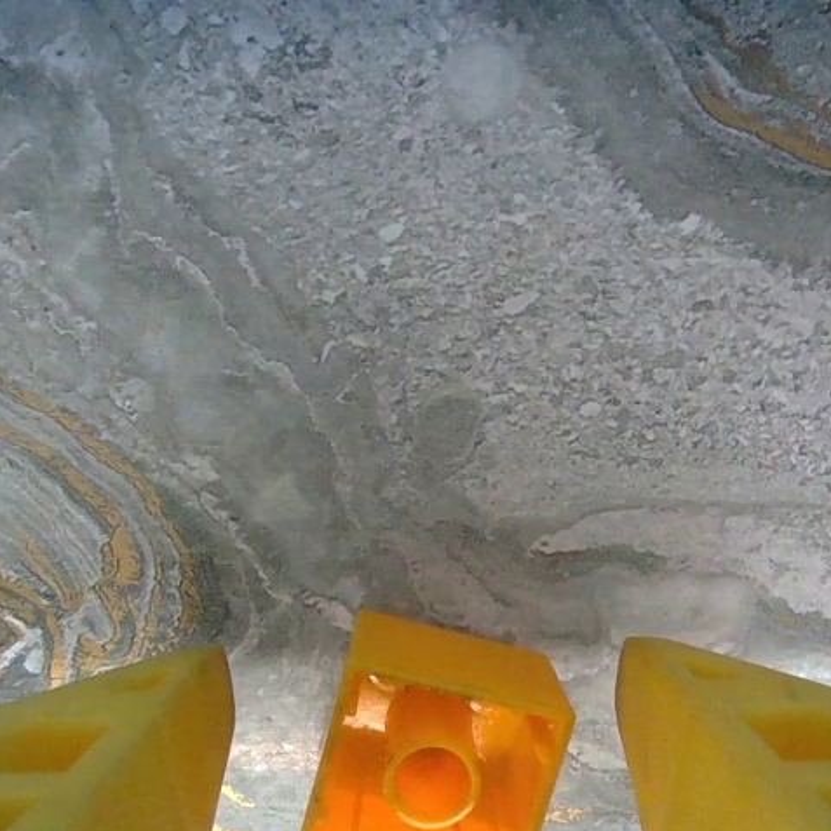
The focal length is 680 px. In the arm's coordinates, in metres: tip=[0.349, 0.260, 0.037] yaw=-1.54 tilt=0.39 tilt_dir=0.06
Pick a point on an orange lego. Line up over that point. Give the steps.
Orange lego: at (439, 732)
Going straight down, the gripper lands at: (426, 670)
Error right in the picture ~ 0.002 m
Error up in the picture ~ -0.007 m
Picture right, in the arm's axes = (cos(yaw), sin(yaw)) = (cos(-1.54), sin(-1.54)) = (0.031, -1.000)
Picture up, in the arm's axes = (-sin(yaw), cos(yaw)) = (1.000, 0.031)
Move = error right * picture right + error up * picture up = 0.002 * (0.031, -1.000) + (-0.007) * (1.000, 0.031) = (-0.007, -0.002) m
New position = tip + move = (0.349, 0.260) + (-0.007, -0.002) = (0.342, 0.258) m
Length of the move = sqrt((-0.007)**2 + (-0.002)**2) = 0.007 m
Lined up already (within 0.02 m)? 0.007 < 0.02, so yes
